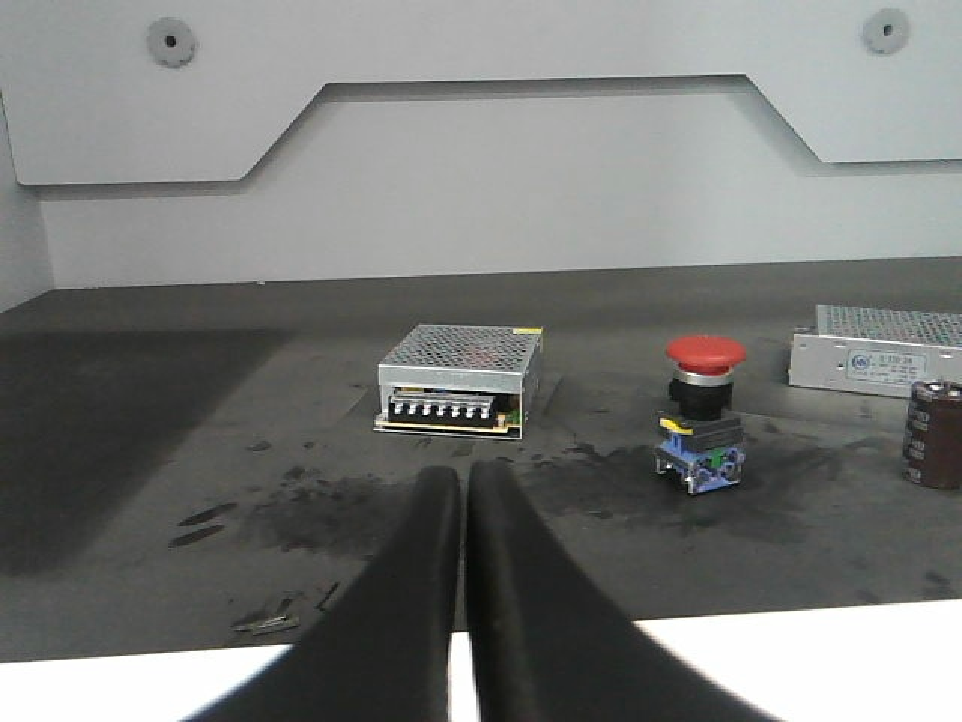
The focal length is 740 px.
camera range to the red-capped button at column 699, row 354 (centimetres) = 38.0
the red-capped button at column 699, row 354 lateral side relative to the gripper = right
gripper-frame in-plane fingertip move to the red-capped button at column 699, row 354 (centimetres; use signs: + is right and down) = [12.4, 8.0]
